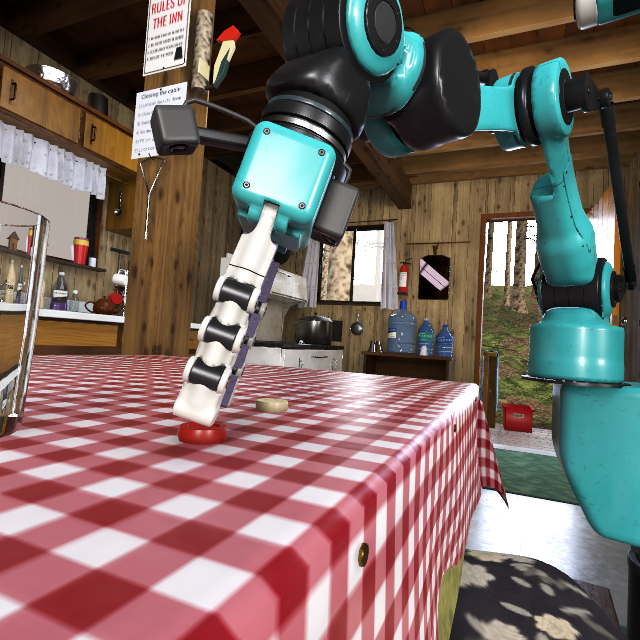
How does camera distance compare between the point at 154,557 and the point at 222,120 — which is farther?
the point at 222,120

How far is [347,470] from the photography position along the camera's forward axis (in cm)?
23.4

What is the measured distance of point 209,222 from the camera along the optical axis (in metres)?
4.07

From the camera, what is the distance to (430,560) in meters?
0.38

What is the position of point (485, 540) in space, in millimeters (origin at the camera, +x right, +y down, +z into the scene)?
(730, 972, 1919)

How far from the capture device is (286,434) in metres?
0.31

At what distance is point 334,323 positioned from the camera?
4.56 meters

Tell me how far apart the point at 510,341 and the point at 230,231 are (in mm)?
12216

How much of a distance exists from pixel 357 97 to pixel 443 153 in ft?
13.39

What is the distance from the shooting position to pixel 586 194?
372.9cm

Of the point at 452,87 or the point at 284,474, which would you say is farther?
the point at 452,87

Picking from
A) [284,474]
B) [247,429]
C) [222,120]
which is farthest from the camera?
[222,120]

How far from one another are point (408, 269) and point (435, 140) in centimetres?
402.7

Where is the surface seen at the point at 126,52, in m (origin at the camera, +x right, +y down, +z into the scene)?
(-1.201, -1.660, 2.701)

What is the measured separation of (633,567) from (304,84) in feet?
3.01

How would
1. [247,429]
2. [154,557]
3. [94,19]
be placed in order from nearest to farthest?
[154,557] → [247,429] → [94,19]

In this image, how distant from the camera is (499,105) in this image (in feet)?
1.77

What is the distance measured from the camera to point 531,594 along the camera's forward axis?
1.992 ft

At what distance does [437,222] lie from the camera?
13.832 ft

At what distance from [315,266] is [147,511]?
14.844 feet

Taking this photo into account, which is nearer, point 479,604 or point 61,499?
point 61,499

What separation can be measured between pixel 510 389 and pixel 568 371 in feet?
30.10

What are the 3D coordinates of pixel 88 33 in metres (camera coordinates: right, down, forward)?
(-1.425, -1.763, 2.679)
